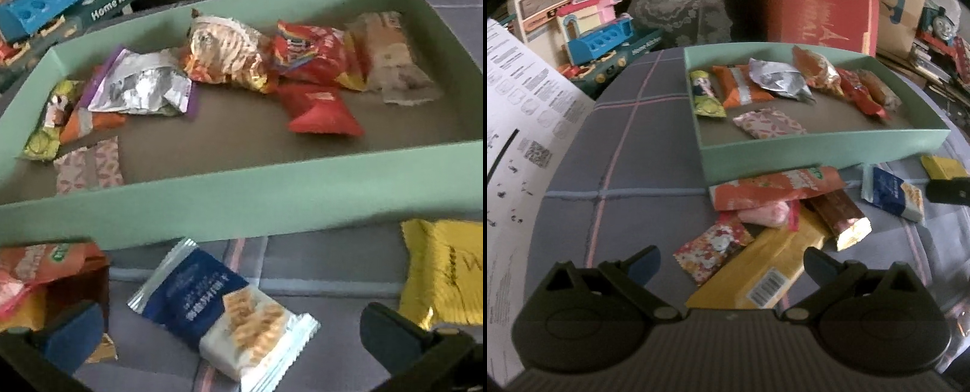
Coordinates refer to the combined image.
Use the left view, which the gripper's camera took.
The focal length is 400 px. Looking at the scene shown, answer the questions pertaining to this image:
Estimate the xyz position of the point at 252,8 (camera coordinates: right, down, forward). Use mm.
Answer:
(12, -181, 356)

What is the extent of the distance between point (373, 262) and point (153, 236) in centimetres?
13.2

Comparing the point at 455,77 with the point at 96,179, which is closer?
the point at 455,77

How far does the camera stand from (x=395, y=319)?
0.325ft

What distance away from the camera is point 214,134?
0.304 meters

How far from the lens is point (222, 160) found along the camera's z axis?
0.284m

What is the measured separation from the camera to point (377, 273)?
0.673 ft

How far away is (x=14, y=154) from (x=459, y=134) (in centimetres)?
36.9

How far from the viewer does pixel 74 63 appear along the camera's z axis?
16.03 inches

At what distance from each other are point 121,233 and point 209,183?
0.076 meters

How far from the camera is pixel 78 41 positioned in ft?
1.282

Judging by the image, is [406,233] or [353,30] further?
[353,30]

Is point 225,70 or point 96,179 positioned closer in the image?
point 96,179

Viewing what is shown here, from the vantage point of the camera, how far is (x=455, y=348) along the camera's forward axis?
0.073m

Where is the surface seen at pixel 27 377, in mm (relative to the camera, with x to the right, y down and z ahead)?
(-40, 34, 62)

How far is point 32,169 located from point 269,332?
27.6cm

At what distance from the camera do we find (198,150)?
296 millimetres

